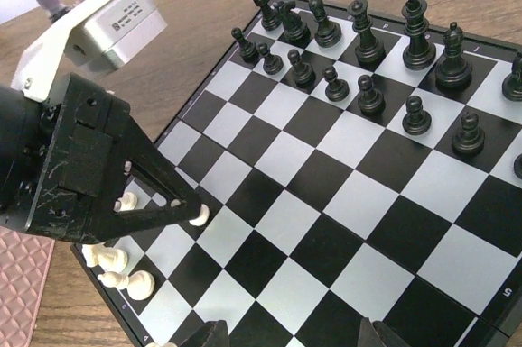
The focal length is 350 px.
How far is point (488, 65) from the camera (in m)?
0.199
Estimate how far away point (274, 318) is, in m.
0.197
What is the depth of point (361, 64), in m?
0.236
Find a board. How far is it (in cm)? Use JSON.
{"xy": [348, 218], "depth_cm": 20.0}
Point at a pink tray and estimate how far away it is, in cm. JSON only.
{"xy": [24, 254], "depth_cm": 30.0}
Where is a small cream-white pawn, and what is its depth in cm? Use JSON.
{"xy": [139, 284], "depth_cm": 23.2}
